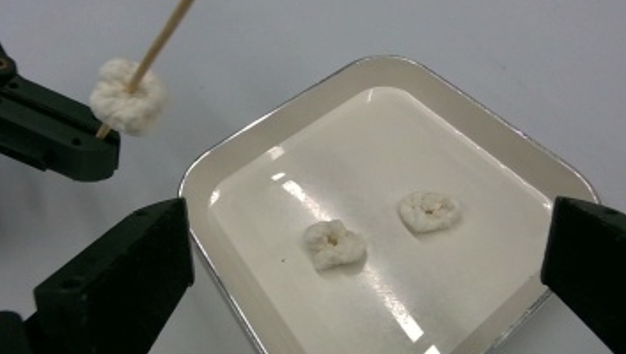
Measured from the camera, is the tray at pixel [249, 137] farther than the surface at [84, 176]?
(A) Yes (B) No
(A) Yes
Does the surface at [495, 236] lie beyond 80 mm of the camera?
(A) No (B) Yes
(B) Yes
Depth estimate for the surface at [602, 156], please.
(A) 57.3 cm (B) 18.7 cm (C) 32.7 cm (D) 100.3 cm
(B) 18.7 cm
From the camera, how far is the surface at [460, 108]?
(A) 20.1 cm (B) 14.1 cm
(A) 20.1 cm
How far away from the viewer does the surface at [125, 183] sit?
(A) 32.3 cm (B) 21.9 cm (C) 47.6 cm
(B) 21.9 cm
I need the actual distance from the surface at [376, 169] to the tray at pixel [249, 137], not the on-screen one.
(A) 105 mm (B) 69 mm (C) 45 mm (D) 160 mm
(B) 69 mm
